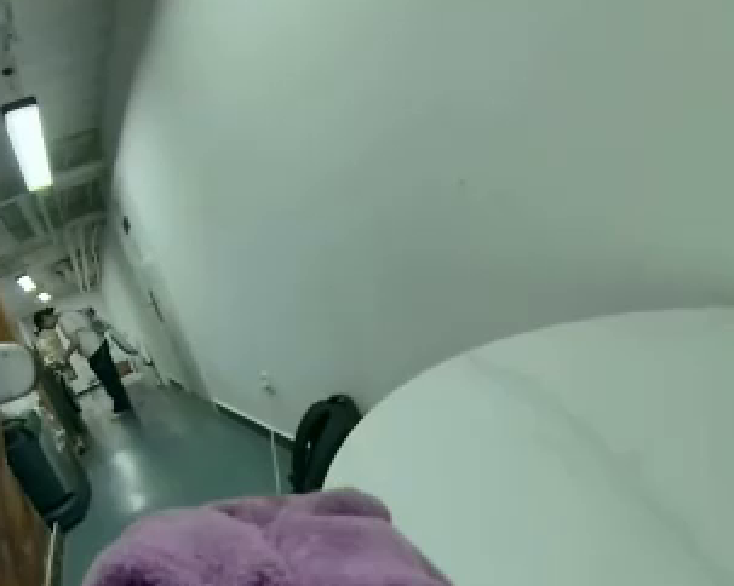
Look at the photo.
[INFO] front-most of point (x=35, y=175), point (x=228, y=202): Point (x=228, y=202)
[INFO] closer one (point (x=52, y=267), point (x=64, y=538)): Point (x=64, y=538)
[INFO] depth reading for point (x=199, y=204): 1.6 m
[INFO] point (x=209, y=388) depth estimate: 2.5 m
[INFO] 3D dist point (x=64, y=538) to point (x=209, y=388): 1.5 m
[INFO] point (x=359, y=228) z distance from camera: 1.0 m
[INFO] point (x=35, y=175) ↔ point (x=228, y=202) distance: 1.9 m
